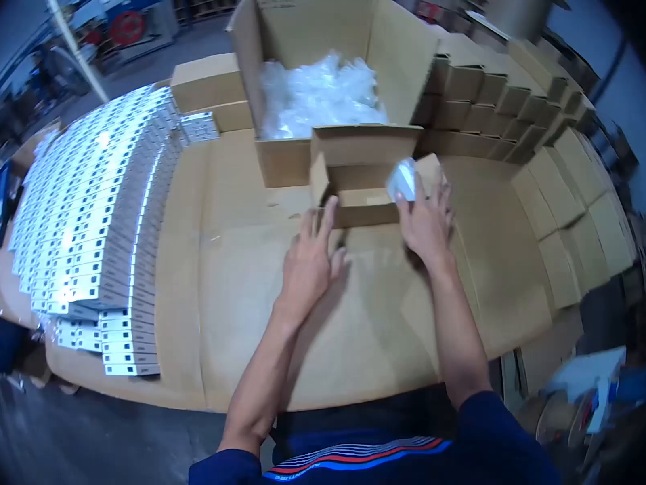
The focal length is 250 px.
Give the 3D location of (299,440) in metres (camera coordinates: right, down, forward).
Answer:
(-0.036, 0.394, 0.379)

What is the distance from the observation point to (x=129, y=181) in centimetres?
37.4

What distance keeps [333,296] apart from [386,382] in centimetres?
19.9

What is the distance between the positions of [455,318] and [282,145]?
1.402 ft

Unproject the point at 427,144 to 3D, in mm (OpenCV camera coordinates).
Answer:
(268, -245, 555)

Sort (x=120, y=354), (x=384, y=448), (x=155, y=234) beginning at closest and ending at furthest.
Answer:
(x=384, y=448)
(x=120, y=354)
(x=155, y=234)

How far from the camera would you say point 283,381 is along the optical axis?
13.20 inches

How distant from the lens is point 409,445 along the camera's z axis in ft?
0.861

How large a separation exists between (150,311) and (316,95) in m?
0.605

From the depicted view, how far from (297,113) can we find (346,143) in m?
0.132

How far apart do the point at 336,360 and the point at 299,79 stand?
1.979ft

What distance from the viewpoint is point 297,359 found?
0.416 meters

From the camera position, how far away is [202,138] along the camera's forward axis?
1.928ft

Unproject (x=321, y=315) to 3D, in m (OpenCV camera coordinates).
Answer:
(-0.001, 0.135, 0.452)

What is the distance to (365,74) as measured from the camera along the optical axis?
0.522 metres

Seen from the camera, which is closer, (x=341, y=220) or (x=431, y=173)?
(x=431, y=173)

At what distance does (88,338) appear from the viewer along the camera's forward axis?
0.975ft

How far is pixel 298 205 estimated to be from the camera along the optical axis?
555 mm

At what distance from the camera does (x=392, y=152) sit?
1.529 feet

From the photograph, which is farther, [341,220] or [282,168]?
[341,220]

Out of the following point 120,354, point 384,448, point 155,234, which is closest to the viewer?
point 384,448

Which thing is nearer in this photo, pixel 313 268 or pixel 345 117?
pixel 313 268

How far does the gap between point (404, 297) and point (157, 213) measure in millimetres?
576
